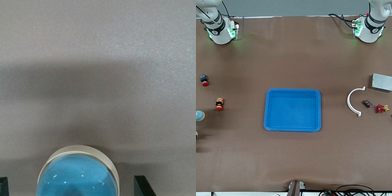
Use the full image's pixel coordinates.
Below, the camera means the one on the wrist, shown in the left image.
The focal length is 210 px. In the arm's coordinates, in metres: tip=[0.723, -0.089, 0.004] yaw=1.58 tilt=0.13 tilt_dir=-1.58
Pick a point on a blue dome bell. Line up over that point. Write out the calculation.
Blue dome bell: pixel (77, 195)
Spot straight below the gripper: (71, 180)
Gap right in the picture ≈ 0.010 m
Gap up in the picture ≈ 0.007 m, after correcting for the viewing angle (in raw pixels, the point is below the landing spot)
Picture right, in the arm's axes = (cos(yaw), sin(yaw)) = (cos(1.58), sin(1.58)) = (-0.009, 1.000)
Picture up, in the arm's axes = (-sin(yaw), cos(yaw)) = (-1.000, -0.009)
Move = gap right * picture right + gap up * picture up = 0.010 * (-0.009, 1.000) + 0.007 * (-1.000, -0.009) = (-0.007, 0.010) m
Goal = tip + move = (0.723, -0.089) + (-0.007, 0.010) = (0.716, -0.079) m
Length of the move = sqrt((-0.007)^2 + 0.010^2) = 0.012 m
Lined up before the move (within 0.02 m)? 0.012 < 0.02, so yes
